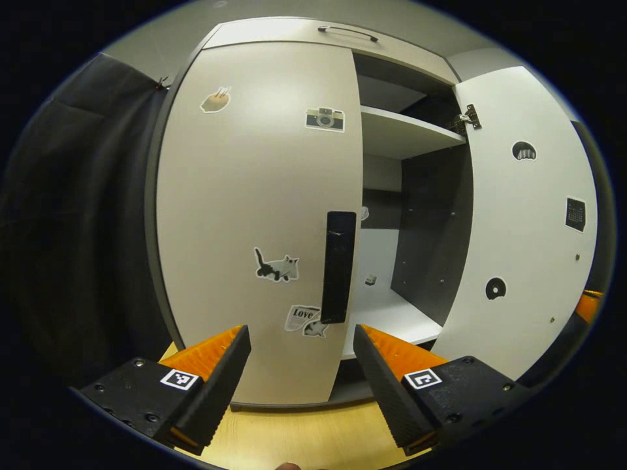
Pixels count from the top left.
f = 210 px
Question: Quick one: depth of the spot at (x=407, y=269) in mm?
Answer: approximately 526 millimetres

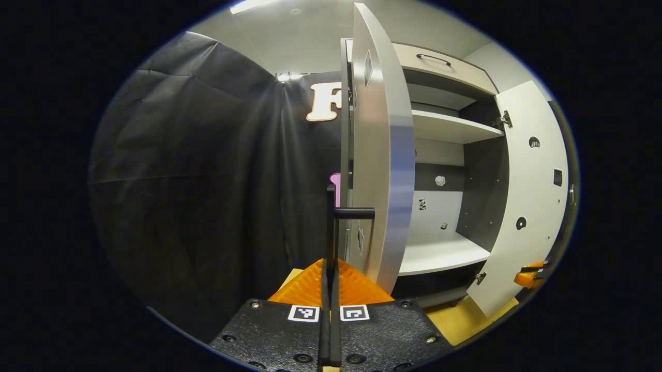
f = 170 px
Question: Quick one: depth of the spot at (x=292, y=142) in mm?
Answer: approximately 380 millimetres

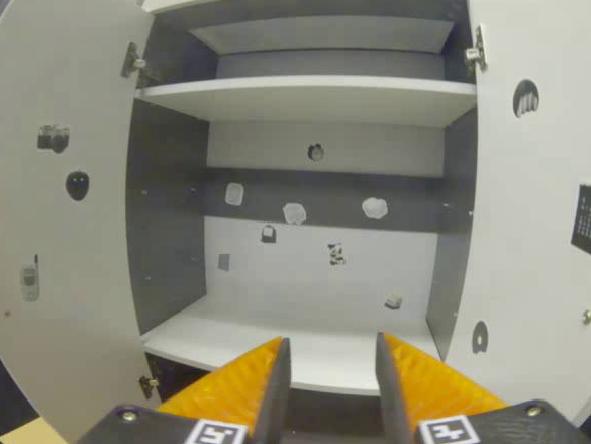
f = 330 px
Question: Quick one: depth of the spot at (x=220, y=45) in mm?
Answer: approximately 550 millimetres

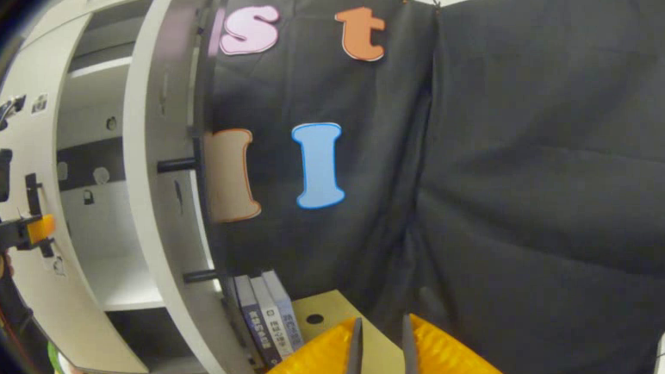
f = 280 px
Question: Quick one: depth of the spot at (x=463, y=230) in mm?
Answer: approximately 832 millimetres

